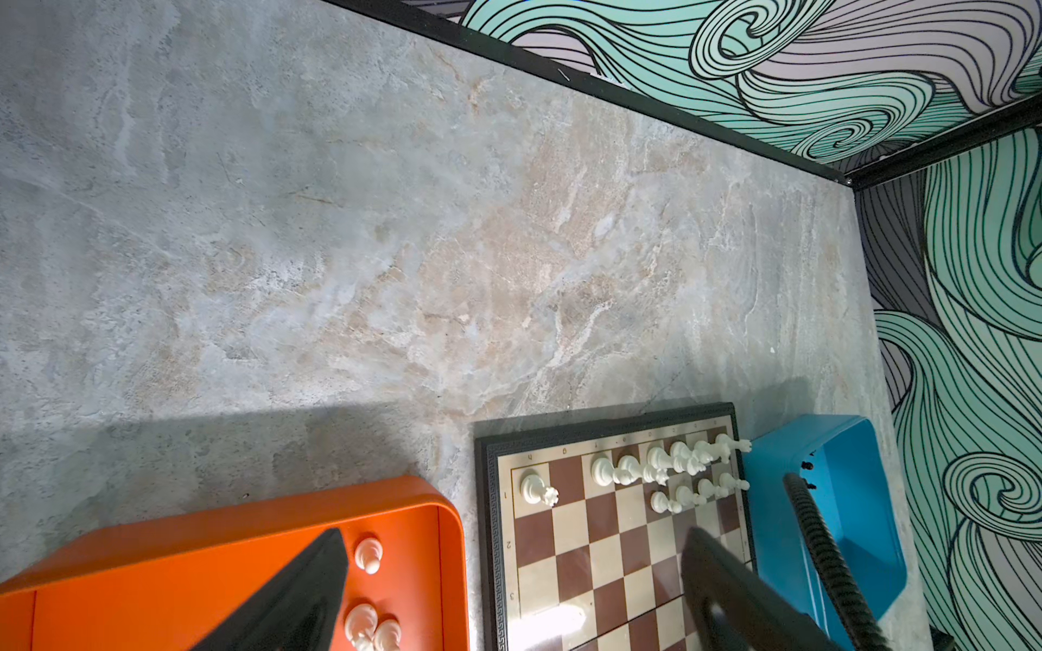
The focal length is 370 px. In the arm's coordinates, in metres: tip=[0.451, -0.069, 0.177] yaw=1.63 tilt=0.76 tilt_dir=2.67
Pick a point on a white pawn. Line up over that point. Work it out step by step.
White pawn: at (537, 493)
Going straight down, the gripper lands at: (400, 460)
Gap right in the image ~ 0.089 m
Gap up in the image ~ -0.023 m
Image right, in the arm's axes = (cos(yaw), sin(yaw)) = (cos(1.63), sin(1.63)) = (-0.059, 0.998)
Image up, in the arm's axes = (-sin(yaw), cos(yaw)) = (-0.998, -0.059)
Move = gap right * image right + gap up * image up = 0.089 * (-0.059, 0.998) + (-0.023) * (-0.998, -0.059) = (0.018, 0.090) m
Goal = tip + move = (0.451, -0.069) + (0.018, 0.090) = (0.469, 0.021) m
Length of the move = sqrt(0.018**2 + 0.090**2) = 0.092 m
Lined up before moving (within 0.02 m)? 0.092 >= 0.02, so no
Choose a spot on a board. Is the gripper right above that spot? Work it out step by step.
Board: at (591, 554)
Going straight down, the gripper lands at: (400, 460)
Gap right in the image ~ 0.144 m
Gap up in the image ~ -0.073 m
Image right, in the arm's axes = (cos(yaw), sin(yaw)) = (cos(1.63), sin(1.63)) = (-0.059, 0.998)
Image up, in the arm's axes = (-sin(yaw), cos(yaw)) = (-0.998, -0.059)
Move = gap right * image right + gap up * image up = 0.144 * (-0.059, 0.998) + (-0.073) * (-0.998, -0.059) = (0.064, 0.148) m
Goal = tip + move = (0.451, -0.069) + (0.064, 0.148) = (0.515, 0.079) m
Length of the move = sqrt(0.064**2 + 0.148**2) = 0.161 m
Lined up (within 0.02 m)? 0.161 >= 0.02, so no
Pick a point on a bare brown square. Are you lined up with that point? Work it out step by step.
Bare brown square: at (533, 527)
Going straight down, the gripper lands at: (400, 460)
Gap right in the image ~ 0.092 m
Gap up in the image ~ -0.048 m
Image right, in the arm's axes = (cos(yaw), sin(yaw)) = (cos(1.63), sin(1.63)) = (-0.059, 0.998)
Image up, in the arm's axes = (-sin(yaw), cos(yaw)) = (-0.998, -0.059)
Move = gap right * image right + gap up * image up = 0.092 * (-0.059, 0.998) + (-0.048) * (-0.998, -0.059) = (0.042, 0.095) m
Goal = tip + move = (0.451, -0.069) + (0.042, 0.095) = (0.493, 0.026) m
Length of the move = sqrt(0.042**2 + 0.095**2) = 0.104 m
Lined up (within 0.02 m)? 0.104 >= 0.02, so no
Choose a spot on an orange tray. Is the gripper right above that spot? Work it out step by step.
Orange tray: at (139, 586)
Going straight down, the gripper lands at: (400, 460)
Gap right in the image ~ -0.122 m
Gap up in the image ~ -0.047 m
Image right, in the arm's axes = (cos(yaw), sin(yaw)) = (cos(1.63), sin(1.63)) = (-0.059, 0.998)
Image up, in the arm's axes = (-sin(yaw), cos(yaw)) = (-0.998, -0.059)
Move = gap right * image right + gap up * image up = -0.122 * (-0.059, 0.998) + (-0.047) * (-0.998, -0.059) = (0.054, -0.119) m
Goal = tip + move = (0.451, -0.069) + (0.054, -0.119) = (0.505, -0.188) m
Length of the move = sqrt(0.054**2 + (-0.119)**2) = 0.131 m
Lined up (within 0.02 m)? 0.131 >= 0.02, so no
